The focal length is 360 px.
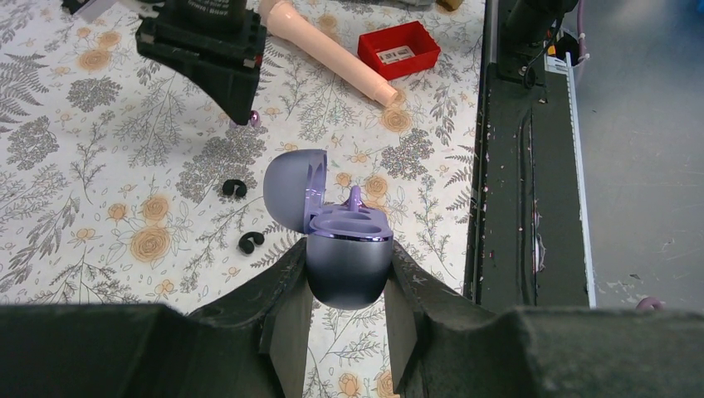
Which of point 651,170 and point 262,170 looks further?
point 651,170

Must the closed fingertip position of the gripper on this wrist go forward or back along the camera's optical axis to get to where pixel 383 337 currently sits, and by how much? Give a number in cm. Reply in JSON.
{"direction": "forward", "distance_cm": 20.4}

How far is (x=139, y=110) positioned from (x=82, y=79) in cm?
9.5

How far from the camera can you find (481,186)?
0.442 m

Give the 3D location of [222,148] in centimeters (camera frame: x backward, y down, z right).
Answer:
(-43.2, -6.5, -15.9)

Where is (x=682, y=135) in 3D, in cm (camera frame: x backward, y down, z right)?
(-50.4, -9.6, 47.0)

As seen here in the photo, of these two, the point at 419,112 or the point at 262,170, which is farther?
the point at 419,112

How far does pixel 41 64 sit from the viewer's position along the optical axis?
46.3 centimetres

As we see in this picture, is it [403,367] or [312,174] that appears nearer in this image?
[403,367]

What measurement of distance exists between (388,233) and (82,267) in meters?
0.381

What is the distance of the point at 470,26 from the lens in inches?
22.55

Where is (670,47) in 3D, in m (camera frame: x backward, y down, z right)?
(-0.588, -0.258, 0.526)

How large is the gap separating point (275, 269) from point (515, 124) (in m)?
0.471

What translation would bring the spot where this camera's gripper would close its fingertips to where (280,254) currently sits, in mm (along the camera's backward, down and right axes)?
(-232, 36, -76)

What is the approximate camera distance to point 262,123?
452mm

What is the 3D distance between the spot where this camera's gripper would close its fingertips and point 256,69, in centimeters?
24.8

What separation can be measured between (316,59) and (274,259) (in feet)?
0.978

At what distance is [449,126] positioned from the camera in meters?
0.477

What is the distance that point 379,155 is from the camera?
448 mm

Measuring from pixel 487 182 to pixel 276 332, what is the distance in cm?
41.9

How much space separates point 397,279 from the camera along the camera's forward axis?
0.325ft

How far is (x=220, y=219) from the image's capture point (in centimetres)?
39.2

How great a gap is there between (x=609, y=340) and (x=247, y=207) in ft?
1.298

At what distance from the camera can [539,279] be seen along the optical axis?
390mm

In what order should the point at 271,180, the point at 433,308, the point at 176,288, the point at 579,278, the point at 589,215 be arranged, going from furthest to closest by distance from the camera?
1. the point at 589,215
2. the point at 579,278
3. the point at 176,288
4. the point at 271,180
5. the point at 433,308

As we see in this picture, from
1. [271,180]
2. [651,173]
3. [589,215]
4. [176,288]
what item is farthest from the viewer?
[651,173]

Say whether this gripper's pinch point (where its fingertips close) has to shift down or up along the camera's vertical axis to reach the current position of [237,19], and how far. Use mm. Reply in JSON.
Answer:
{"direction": "up", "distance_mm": 173}
